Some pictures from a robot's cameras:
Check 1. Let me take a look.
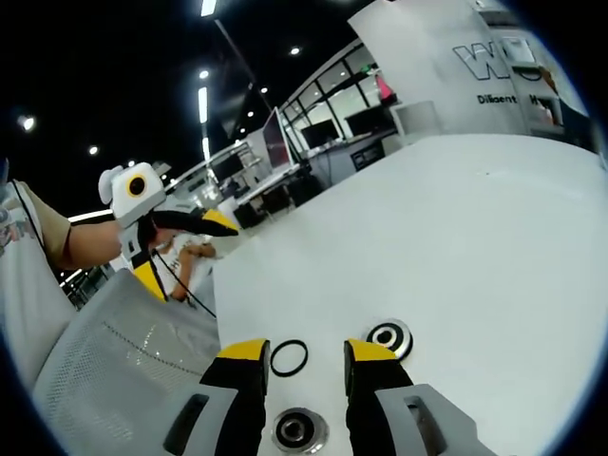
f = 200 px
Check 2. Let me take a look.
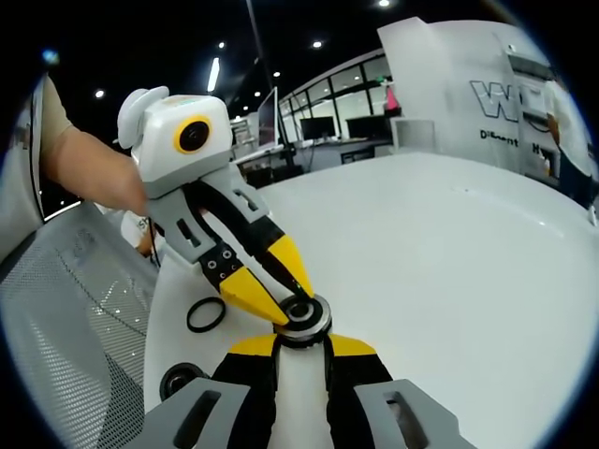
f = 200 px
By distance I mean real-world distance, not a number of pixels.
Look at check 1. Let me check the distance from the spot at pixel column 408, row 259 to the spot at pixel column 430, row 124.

Around 67.2 inches.

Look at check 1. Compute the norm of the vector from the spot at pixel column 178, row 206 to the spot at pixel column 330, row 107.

Around 163.9 inches.

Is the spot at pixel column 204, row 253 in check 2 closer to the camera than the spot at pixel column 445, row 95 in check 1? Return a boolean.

True

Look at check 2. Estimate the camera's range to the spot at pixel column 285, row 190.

Around 20.4 inches.

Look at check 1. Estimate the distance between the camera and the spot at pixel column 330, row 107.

Around 132.8 inches.

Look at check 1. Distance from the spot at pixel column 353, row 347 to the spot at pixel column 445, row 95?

Around 96.6 inches.

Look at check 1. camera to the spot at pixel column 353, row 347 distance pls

Around 3.7 inches.

